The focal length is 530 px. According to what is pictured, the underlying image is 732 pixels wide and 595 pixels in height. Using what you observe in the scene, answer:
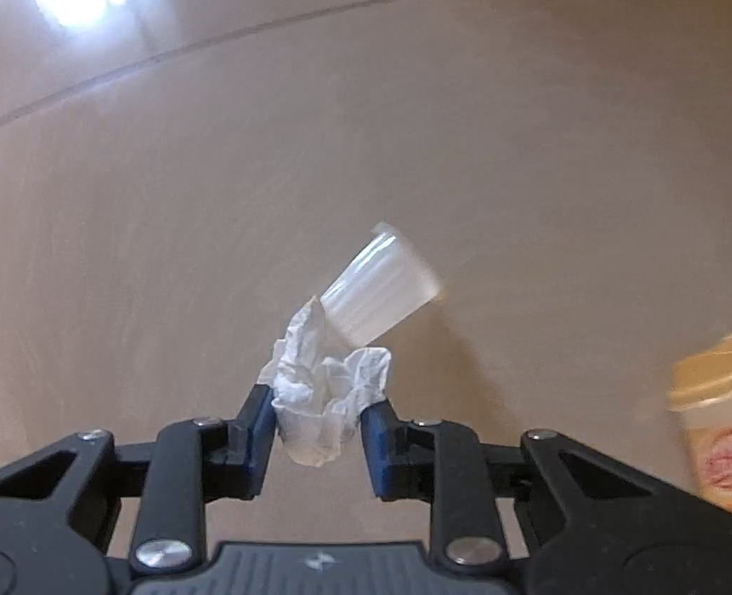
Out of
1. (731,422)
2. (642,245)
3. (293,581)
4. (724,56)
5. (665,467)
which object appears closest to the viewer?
(293,581)

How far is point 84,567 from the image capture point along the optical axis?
5.4 centimetres

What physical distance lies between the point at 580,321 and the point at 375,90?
0.177 meters

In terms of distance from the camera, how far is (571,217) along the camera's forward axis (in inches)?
10.32

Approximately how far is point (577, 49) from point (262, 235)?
0.804 ft

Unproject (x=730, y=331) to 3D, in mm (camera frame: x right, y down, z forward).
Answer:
(196, 19, 233)

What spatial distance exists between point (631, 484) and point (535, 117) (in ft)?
0.833

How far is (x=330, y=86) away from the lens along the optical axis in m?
0.302

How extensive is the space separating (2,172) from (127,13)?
16.8 centimetres

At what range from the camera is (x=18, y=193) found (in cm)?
28.6

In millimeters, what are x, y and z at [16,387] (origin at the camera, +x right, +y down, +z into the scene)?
(-187, 50, 236)

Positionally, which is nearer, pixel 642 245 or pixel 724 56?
pixel 642 245

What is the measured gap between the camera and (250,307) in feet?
0.820

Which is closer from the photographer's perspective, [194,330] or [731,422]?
[731,422]

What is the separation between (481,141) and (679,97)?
0.158 meters

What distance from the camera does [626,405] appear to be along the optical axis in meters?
0.224

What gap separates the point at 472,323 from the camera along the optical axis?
0.243 metres

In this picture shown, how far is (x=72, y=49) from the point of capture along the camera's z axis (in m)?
0.339

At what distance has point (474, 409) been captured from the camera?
227 mm

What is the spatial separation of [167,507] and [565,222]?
9.54 inches

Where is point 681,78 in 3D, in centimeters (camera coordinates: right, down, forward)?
(22.7, -15.0, 30.1)

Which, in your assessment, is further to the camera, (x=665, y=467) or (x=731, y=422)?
(x=665, y=467)

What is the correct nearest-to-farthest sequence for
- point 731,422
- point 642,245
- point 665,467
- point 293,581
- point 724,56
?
point 293,581 < point 731,422 < point 665,467 < point 642,245 < point 724,56
